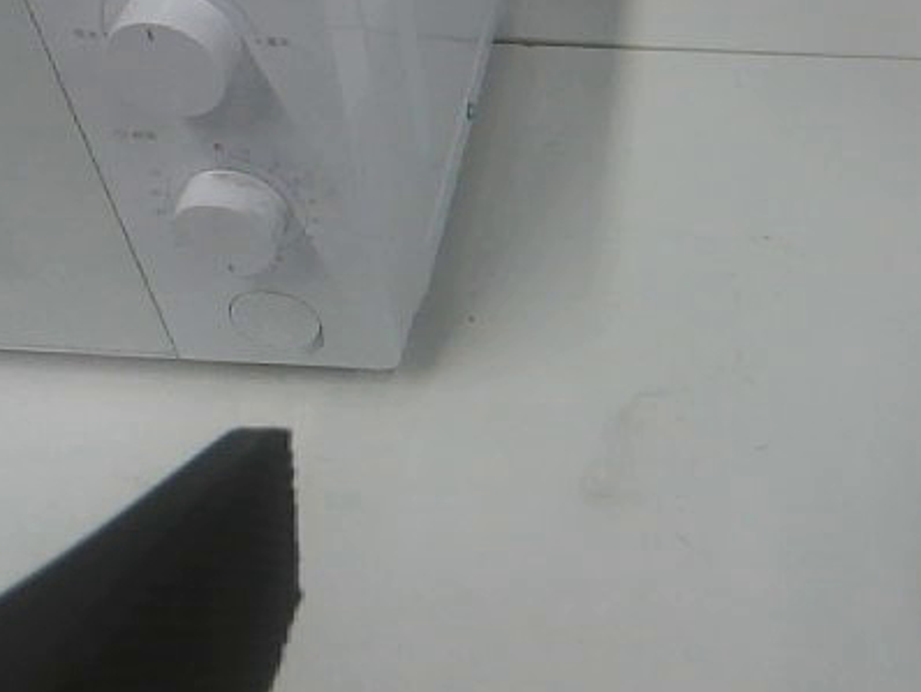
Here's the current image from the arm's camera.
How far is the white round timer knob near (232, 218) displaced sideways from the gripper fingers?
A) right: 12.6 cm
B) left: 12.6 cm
B) left: 12.6 cm
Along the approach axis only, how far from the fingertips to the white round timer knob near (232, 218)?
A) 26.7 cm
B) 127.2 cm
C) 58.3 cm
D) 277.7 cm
A) 26.7 cm
